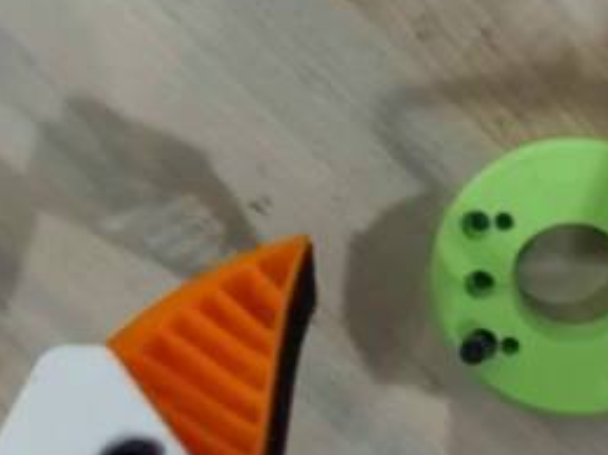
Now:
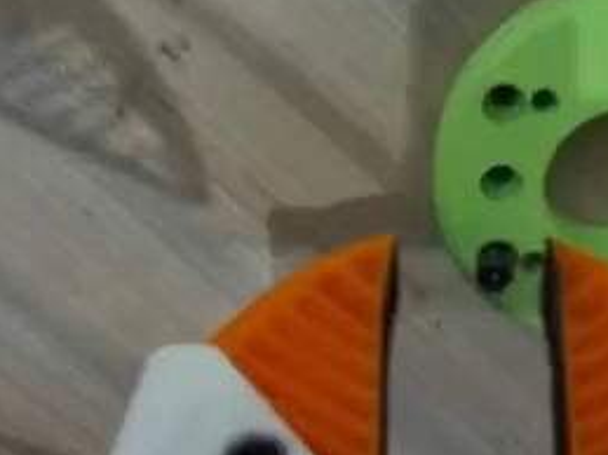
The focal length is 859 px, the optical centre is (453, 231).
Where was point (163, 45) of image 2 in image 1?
[252, 203]
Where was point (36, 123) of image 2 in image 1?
[170, 261]
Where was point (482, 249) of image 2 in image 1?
[470, 335]
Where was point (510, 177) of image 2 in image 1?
[489, 281]
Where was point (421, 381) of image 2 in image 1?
out of view
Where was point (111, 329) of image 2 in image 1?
hidden
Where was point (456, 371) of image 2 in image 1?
[473, 451]
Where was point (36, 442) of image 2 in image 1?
out of view
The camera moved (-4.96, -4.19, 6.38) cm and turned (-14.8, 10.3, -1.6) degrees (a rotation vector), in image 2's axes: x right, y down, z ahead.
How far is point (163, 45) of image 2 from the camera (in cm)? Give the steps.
In image 1: (252, 203)
Lens distortion: small
Without the rotation = (252, 203) rotated by (14.8, -10.3, 1.6) degrees = (70, -45)
Disparity in x = 70 − 163 = -93 px
Pixels from centre = 70 − 453 = -383 px
Depth = (focal length × move right − pixels from centre × move ahead) ÷ disparity = (859 × (-4.96) − (-383) × 6.38) ÷ (-93) = (-4260.64 − (-2443.54)) ÷ (-93) = -1817.1 ÷ (-93) = 19.5 cm
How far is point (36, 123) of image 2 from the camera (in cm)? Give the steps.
In image 1: (170, 261)
Lens distortion: small
Without the rotation = (170, 261) rotated by (14.8, -10.3, 1.6) degrees = (-23, 17)
Disparity in y = 17 − 123 = -106 px
Pixels from centre = 17 − 231 = -214 px
Depth = (focal length × move down − pixels from centre × move ahead) ÷ disparity = (859 × (-4.19) − (-214) × 6.38) ÷ (-106) = (-3599.21 − (-1365.32)) ÷ (-106) = -2233.89 ÷ (-106) = 21.1 cm
